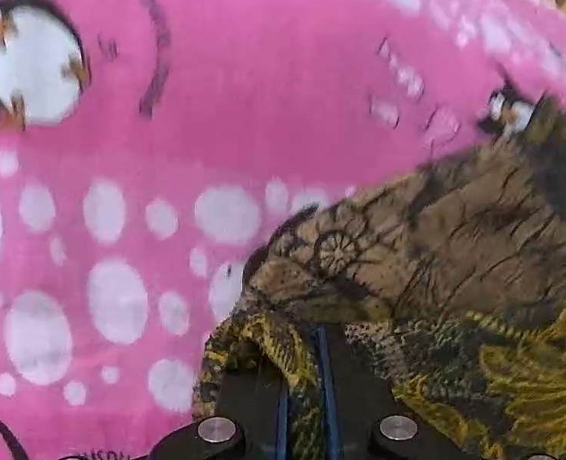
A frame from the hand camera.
(1) Please tell me the depth of point 80,320 as seen from the camera. I need it in inches.
Solution: 4.3 in.
(2) Report the point-to-point distance between point 188,57 and the brown patterned garment seen at 554,308. I need it in inches.
Solution: 5.7 in.
